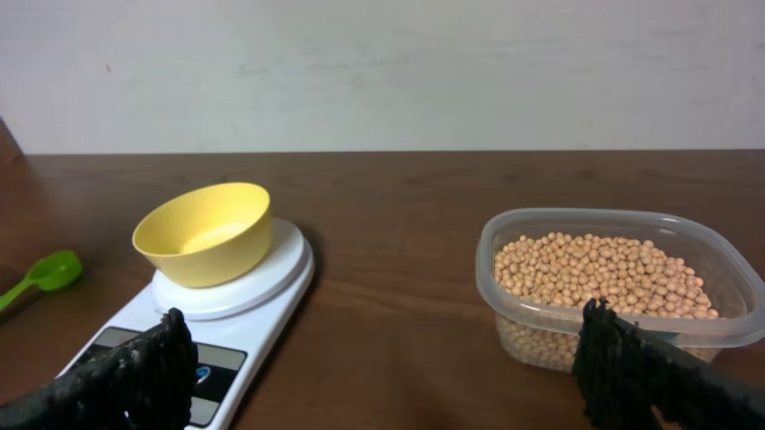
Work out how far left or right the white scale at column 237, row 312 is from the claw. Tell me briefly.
Approximately 11.4 centimeters to the left.
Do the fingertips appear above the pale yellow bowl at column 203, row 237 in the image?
No.
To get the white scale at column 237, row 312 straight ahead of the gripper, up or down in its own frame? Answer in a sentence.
It's down in the gripper's frame.
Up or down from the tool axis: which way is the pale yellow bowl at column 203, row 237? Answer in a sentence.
Shift down.
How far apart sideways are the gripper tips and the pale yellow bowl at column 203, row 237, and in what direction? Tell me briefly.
17.4 centimeters to the left.
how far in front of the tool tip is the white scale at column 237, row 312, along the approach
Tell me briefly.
Around 17.4 centimeters to go.
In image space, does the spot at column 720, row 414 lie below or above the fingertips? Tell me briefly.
The spot at column 720, row 414 appears below the fingertips in the image.
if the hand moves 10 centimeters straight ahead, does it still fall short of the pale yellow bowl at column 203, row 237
yes
